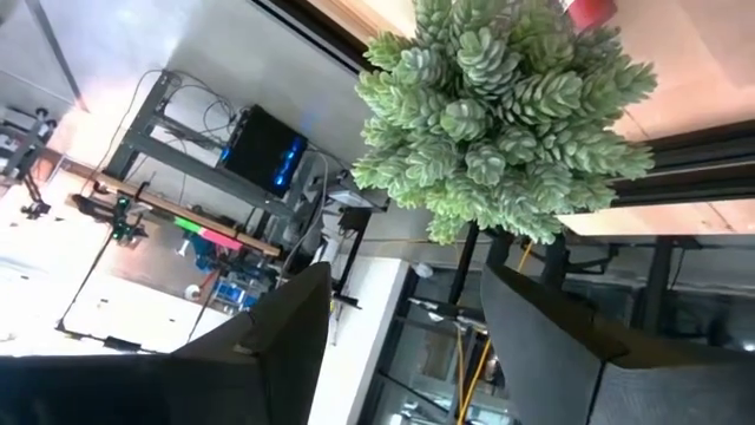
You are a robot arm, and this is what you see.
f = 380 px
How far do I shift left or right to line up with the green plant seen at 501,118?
right: 1.7 in
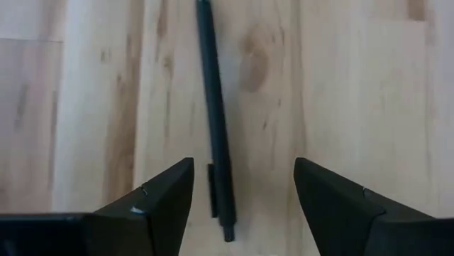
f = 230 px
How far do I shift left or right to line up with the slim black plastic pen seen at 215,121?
left: 0.7 in
